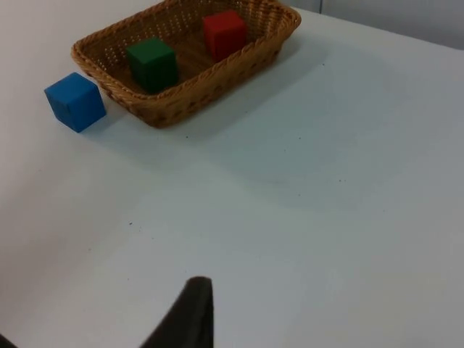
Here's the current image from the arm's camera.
Q1. If the robot picked up the blue cube located at [75, 98], which horizontal direction would it need to carry it to reach the red cube located at [225, 28]?
A1. right

Q2. Where the blue cube located at [75, 98] is the reference, is the green cube located at [152, 58] right or left of it in the photo?
A2. right

Q3. To get to the blue cube located at [75, 98], must the basket located at [172, 21] move right or left in the picture?
A3. left

Q4. Looking at this image, is the blue cube located at [75, 98] narrow enough for a gripper whose fingers open to 3 centimeters? True or false?
A4. false

Q5. Answer up or down. In the frame, which way is the blue cube located at [75, 98] from the red cube located at [225, 28]?
A5. down

Q6. In image coordinates, must the basket located at [172, 21] move up or down to reach the blue cube located at [75, 98]?
A6. down

